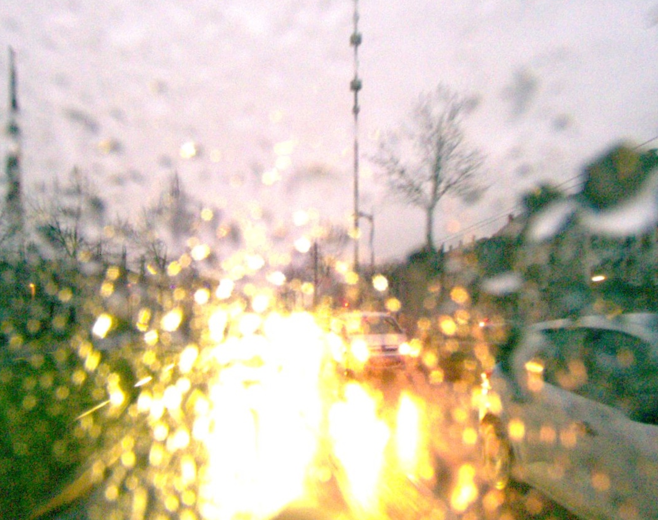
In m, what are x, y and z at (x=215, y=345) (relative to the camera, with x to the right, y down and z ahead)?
(-6.32, 4.64, 29.80)

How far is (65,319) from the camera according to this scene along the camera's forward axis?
45666mm

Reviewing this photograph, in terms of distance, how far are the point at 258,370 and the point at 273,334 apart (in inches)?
71.5

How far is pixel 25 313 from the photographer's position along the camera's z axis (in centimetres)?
4526

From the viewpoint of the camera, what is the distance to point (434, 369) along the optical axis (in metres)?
14.8

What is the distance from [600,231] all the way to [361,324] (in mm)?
60110

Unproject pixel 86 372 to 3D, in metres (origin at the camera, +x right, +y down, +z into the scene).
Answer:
(-6.64, 3.04, 14.39)

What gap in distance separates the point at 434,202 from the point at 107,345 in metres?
12.6

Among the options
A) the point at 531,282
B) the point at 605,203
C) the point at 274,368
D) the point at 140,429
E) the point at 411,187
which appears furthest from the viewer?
the point at 531,282

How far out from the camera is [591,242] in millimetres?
68905

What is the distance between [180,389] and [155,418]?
347 cm

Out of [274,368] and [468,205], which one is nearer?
[274,368]

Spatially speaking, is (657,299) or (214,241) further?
(657,299)

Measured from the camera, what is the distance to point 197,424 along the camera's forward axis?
8330 millimetres

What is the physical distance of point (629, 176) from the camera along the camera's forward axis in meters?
62.8

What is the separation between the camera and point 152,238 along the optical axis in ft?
112

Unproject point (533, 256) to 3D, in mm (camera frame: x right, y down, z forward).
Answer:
(27297, -66, 82218)

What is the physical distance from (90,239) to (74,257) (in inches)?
82.1

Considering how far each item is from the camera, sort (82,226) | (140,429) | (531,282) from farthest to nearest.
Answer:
(531,282), (82,226), (140,429)

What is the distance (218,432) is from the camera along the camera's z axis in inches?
309

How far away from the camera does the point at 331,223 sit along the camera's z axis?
4582 cm

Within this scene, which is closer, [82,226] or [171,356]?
[171,356]

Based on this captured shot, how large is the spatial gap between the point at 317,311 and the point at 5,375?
40.0 m
